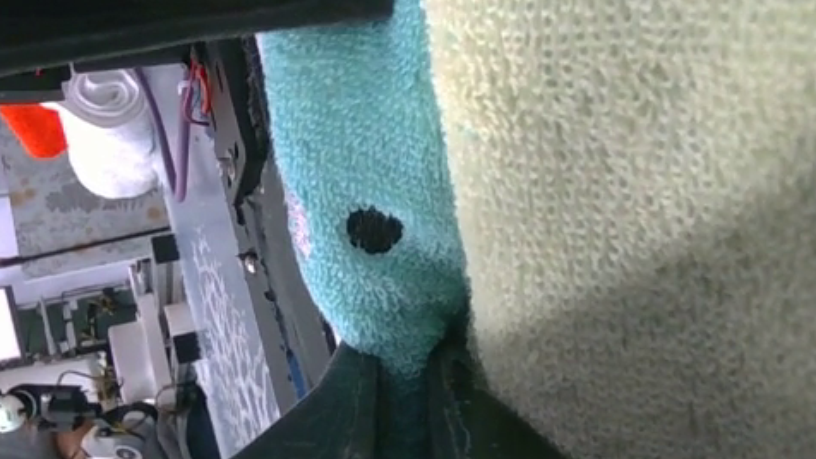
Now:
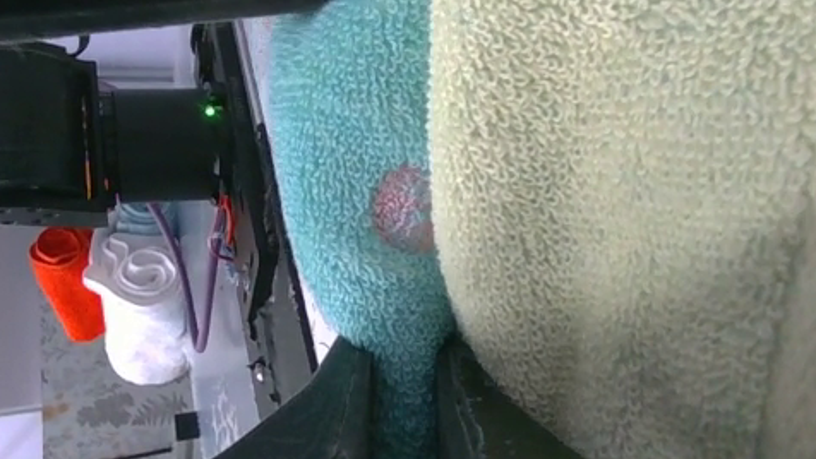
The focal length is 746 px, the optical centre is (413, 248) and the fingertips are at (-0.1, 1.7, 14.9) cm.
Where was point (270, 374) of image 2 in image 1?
[262, 267]
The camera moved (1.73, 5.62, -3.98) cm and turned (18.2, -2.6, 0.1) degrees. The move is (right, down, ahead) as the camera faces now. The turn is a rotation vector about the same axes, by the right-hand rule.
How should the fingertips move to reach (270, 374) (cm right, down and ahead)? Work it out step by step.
Match in image 1: (262, 267)
Lens distortion: small
Corrected for the turn = (262, 267) rotated by (-18.2, 2.6, -0.1) degrees = (289, 514)
Shift in y = 514 - 374 = 140 px
Pixels from centre = 514 - 248 = 266 px
Depth = (focal length · move down - pixels from centre · move ahead) / shift = (746 · 5.62 - 266 · (-3.98)) / 140 = (4192.52 - (-1058.68)) / 140 = 5251.2 / 140 = 37.5 cm
Right of the camera = (x - centre x) · depth / focal length = (270 - 413) · 37.5 / 746 = -7.2 cm
Down from the camera = (y - centre y) · depth / focal length = (374 - 248) · 37.5 / 746 = 6.3 cm
From the fingertips = (right, down, depth) - fingertips = (-7.2, 6.3, 37.5) - (-0.1, 1.7, 14.9) = (-7.1, 4.6, 22.6) cm
Between the fingers? no
